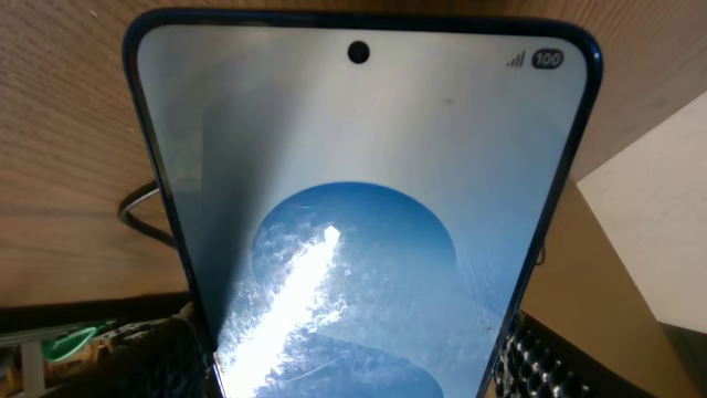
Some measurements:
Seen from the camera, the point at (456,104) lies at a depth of 6.4 centimetres.
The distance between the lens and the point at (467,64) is 6.1 centimetres.
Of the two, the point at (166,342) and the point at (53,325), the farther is the point at (53,325).
